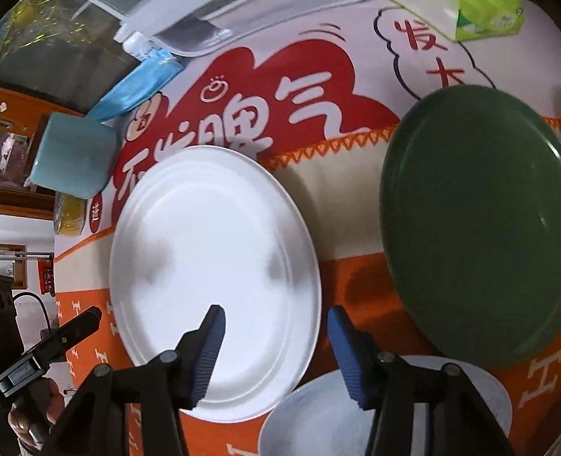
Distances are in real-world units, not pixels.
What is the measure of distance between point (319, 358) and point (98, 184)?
34.3 cm

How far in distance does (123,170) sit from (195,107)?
0.432 feet

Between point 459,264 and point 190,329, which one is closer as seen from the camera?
point 459,264

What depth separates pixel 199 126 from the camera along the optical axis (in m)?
0.21

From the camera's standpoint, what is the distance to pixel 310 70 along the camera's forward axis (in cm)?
17.0

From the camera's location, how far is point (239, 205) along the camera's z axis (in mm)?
173

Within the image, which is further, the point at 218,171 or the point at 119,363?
the point at 119,363

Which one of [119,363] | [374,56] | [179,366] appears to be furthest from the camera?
[119,363]

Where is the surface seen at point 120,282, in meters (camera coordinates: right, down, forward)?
(-0.175, 0.056, 0.214)

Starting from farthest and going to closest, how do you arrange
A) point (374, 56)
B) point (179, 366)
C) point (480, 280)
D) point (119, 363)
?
point (119, 363)
point (374, 56)
point (480, 280)
point (179, 366)

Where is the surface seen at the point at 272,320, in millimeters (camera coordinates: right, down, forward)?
(-5, 62, 151)

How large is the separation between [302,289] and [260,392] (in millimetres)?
82

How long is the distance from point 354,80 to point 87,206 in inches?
16.18

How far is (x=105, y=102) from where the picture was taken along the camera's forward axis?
242 mm

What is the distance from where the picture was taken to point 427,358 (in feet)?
0.29

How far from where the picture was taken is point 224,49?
0.707 ft

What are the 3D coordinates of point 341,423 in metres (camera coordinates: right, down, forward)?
(0.043, 0.132, 0.119)

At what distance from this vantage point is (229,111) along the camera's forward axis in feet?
0.64

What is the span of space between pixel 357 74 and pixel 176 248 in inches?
8.30

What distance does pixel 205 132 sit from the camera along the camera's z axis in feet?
0.67

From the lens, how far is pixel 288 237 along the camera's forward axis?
142mm

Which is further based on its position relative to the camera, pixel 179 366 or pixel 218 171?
pixel 218 171

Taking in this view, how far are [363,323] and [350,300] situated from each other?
0.02 metres
